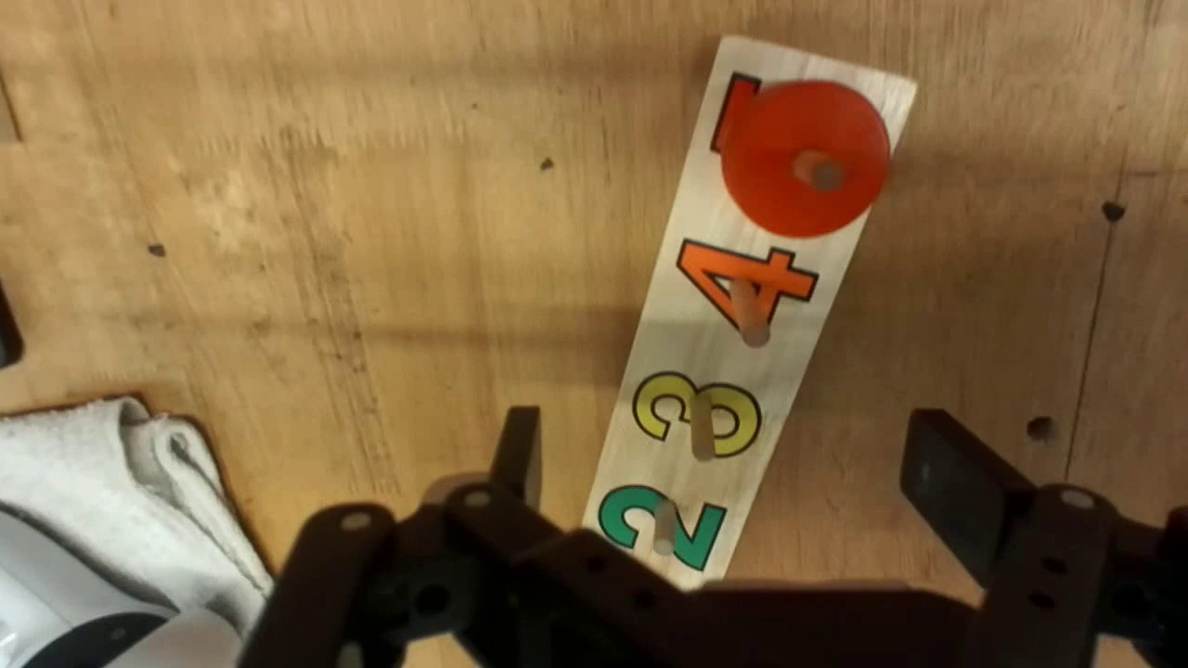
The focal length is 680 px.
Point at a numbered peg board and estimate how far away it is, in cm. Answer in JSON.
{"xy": [724, 362], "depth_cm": 22.3}
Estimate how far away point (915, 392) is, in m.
0.219
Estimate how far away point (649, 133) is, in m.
0.202
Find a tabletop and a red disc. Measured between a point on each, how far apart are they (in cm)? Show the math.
Tabletop: at (445, 268), depth ≈ 22.6 cm
Red disc: at (781, 160), depth ≈ 18.3 cm
Gap in the image plane ≈ 10.3 cm
Depth gap = 22.6 − 18.3 = 4.3 cm
Total distance = √(gap in the image plane² + depth gap²) = √(10.3² + 4.3²) = 11.2 cm
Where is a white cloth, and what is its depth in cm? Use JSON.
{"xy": [116, 478], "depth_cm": 25.0}
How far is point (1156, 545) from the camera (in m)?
0.110
